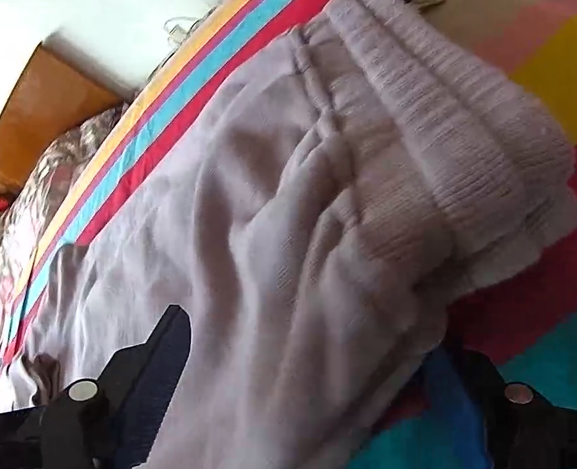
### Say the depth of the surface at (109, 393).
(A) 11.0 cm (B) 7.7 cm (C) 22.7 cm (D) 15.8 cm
B

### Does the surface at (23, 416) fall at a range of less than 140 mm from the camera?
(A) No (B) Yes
B

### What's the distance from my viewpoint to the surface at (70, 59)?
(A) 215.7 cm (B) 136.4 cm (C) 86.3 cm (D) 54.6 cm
B

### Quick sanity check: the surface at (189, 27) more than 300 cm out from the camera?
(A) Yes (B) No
B

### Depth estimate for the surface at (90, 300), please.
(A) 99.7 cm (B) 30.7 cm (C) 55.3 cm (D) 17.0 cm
B

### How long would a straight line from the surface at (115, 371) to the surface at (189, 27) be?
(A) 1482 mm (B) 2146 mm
A

